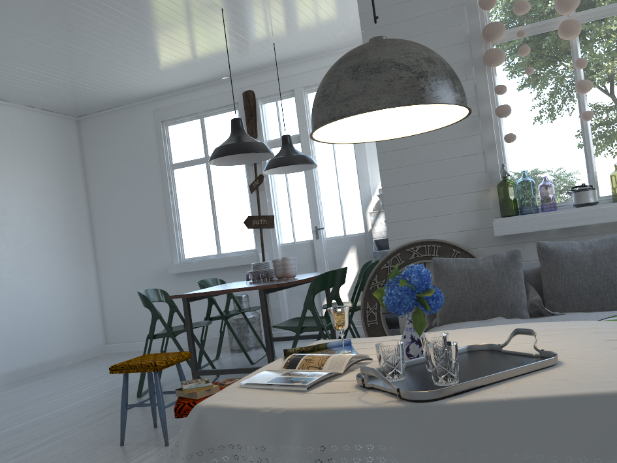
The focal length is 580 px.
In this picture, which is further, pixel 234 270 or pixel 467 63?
pixel 234 270

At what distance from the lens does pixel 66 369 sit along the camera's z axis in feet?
25.7

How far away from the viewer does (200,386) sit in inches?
105

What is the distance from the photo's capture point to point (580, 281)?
3.78 meters

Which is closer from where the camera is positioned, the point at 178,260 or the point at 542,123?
the point at 542,123

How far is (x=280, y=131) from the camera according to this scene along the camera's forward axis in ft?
25.7

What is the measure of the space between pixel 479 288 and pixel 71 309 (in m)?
6.47

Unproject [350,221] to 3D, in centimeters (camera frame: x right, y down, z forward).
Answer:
(54, -13, 751)

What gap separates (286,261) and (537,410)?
4.15 meters

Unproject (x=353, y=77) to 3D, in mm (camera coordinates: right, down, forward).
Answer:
(151, -514, 1946)

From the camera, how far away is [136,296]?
343 inches

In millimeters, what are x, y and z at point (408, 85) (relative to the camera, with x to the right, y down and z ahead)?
(325, -475, 1891)

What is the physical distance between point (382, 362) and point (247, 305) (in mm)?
5760

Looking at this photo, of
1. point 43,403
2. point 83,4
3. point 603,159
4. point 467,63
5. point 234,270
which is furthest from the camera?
point 234,270

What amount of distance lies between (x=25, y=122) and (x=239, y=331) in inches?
166

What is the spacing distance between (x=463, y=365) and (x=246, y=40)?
18.7 ft

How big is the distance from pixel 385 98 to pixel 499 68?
309cm

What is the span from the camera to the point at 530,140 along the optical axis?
14.7ft

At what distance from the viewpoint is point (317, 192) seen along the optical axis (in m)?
7.63

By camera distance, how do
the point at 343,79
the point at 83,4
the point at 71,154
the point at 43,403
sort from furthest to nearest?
1. the point at 71,154
2. the point at 43,403
3. the point at 83,4
4. the point at 343,79

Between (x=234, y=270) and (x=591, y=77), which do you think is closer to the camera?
(x=591, y=77)

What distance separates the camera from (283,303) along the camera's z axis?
25.7 feet

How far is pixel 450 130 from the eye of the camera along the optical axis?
4.66 metres
